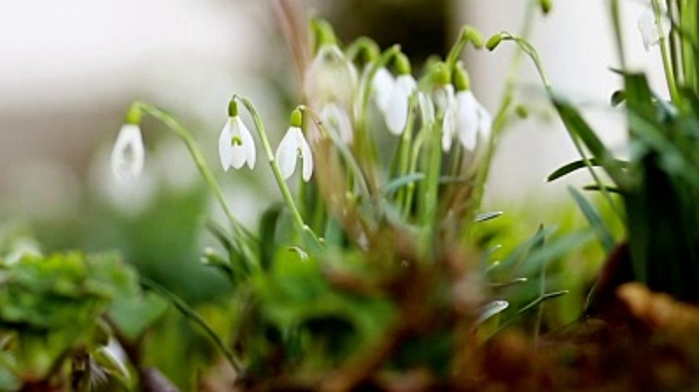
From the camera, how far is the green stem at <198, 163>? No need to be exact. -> Depth: 65 cm.
